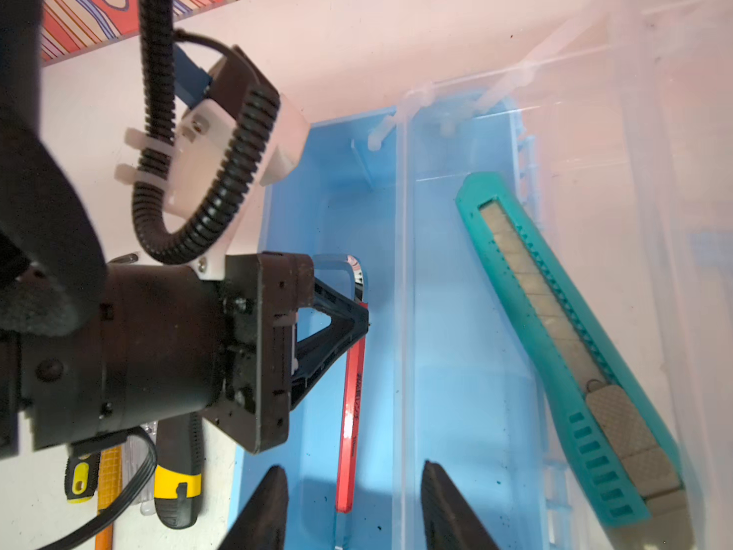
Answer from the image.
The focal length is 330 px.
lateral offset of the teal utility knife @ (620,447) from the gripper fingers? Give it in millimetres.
For the teal utility knife @ (620,447): 99 mm right.
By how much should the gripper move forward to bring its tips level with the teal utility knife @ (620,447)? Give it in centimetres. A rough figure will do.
It's 2 cm.
